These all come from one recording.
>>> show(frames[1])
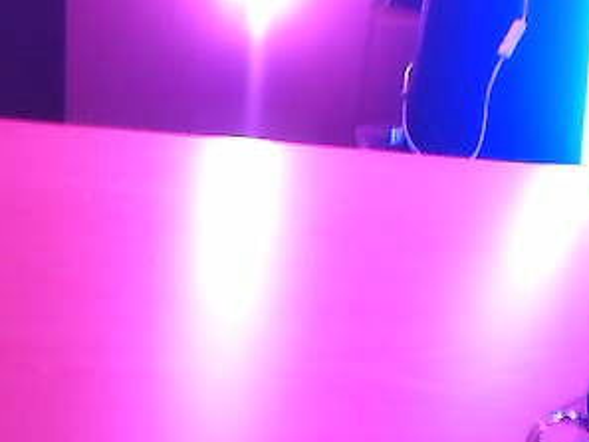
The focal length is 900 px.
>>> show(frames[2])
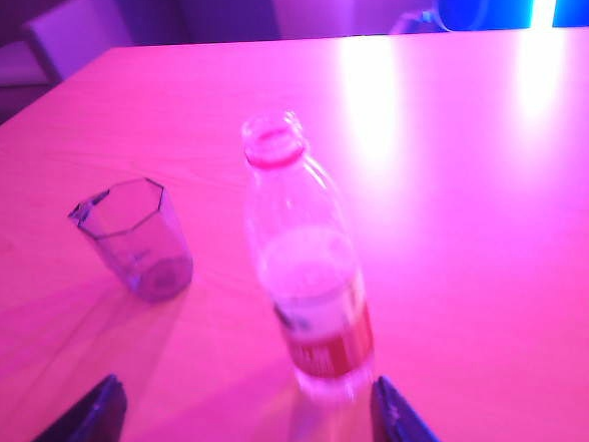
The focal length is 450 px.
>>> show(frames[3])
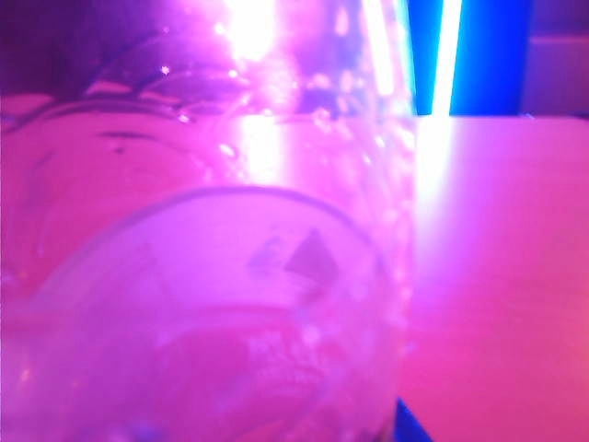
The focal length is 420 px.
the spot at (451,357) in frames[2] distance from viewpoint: 35.9 cm
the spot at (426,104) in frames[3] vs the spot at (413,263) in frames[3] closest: The spot at (413,263) in frames[3]
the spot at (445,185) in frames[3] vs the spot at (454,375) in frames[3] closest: The spot at (454,375) in frames[3]
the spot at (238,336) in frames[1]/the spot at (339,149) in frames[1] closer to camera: The spot at (238,336) in frames[1]
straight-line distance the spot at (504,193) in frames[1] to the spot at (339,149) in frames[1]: 18.8 cm
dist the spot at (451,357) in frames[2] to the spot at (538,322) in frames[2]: 7.8 cm
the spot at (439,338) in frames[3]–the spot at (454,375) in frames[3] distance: 3.1 cm
